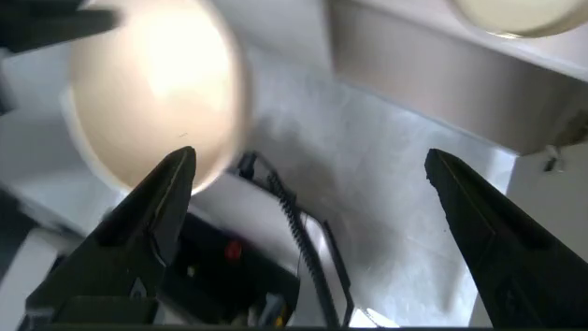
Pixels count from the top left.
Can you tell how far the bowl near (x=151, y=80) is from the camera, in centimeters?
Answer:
approximately 27.6 centimeters
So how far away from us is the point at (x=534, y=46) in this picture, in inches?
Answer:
approximately 13.9 inches
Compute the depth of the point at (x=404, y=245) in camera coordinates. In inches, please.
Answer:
approximately 28.6 inches
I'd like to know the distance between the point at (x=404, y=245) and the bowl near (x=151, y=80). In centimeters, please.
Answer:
approximately 65.1 centimeters
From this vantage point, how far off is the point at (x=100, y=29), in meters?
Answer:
approximately 0.223 meters
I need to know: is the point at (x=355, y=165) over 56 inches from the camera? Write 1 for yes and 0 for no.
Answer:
0
